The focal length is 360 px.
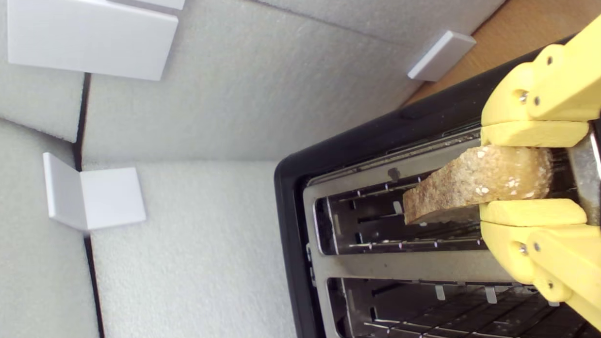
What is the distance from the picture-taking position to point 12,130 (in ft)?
1.177

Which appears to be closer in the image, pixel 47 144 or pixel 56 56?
pixel 56 56

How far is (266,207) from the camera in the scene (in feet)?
1.809

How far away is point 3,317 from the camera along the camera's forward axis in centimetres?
25.7

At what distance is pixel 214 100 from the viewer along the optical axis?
17.17 inches

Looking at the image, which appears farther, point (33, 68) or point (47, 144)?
point (47, 144)

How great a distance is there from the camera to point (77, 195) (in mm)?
413

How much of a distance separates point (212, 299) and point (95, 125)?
24.3 cm

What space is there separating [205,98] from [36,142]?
0.187m

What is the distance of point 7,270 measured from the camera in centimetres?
28.1

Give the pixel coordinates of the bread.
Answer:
(477,186)

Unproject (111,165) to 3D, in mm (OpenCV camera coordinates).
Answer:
(-246, -4, 466)

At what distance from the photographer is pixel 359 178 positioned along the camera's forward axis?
1.070 ft

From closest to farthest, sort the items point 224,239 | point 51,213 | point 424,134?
point 424,134 → point 51,213 → point 224,239

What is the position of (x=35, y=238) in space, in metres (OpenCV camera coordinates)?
(-0.246, 0.065, 0.326)

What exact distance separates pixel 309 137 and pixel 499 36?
0.965 feet

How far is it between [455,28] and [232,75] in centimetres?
30.2

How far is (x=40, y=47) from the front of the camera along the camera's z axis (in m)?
0.299
